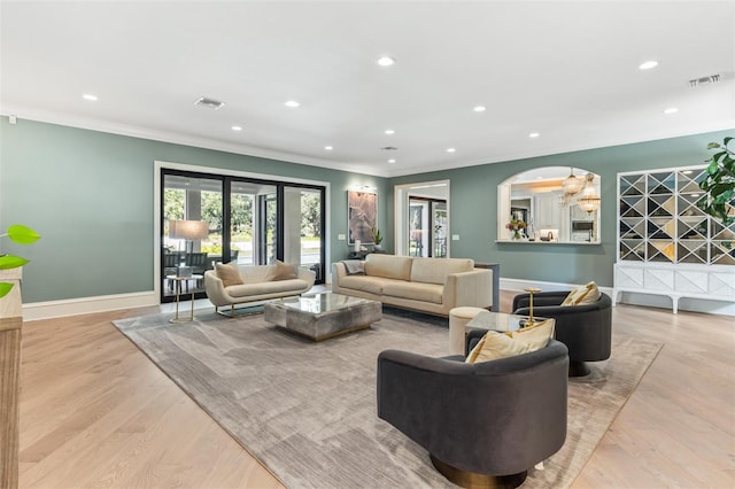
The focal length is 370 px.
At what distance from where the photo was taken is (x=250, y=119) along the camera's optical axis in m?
5.29

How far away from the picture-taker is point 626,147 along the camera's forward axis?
20.3 ft

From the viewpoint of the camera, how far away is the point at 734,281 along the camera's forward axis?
16.7 ft

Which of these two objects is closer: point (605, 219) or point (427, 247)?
point (605, 219)

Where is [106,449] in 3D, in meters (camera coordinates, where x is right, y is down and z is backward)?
(-1.47, 1.15, -2.11)

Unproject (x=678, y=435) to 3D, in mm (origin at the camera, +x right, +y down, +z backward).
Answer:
(1894, 1166, -2285)

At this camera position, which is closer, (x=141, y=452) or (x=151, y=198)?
(x=141, y=452)

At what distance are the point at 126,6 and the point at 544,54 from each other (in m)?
3.30

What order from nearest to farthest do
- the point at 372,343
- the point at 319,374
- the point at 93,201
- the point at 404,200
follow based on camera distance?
the point at 319,374 < the point at 372,343 < the point at 93,201 < the point at 404,200

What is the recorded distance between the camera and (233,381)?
3016 mm

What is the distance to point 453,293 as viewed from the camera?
470 cm

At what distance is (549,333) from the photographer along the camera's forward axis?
193 cm

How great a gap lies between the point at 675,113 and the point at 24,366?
7.82m

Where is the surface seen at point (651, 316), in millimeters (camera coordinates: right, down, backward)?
(4070, 1028, -5367)

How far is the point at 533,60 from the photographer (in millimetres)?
3398

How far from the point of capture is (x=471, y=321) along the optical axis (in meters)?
3.19

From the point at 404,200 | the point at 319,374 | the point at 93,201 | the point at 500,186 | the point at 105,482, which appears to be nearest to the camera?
the point at 105,482

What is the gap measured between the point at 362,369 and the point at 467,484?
160 cm

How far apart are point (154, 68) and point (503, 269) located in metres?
6.82

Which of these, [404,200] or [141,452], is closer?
[141,452]

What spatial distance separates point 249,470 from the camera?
193 centimetres

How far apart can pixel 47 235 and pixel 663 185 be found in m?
8.85

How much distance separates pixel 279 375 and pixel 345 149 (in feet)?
16.3
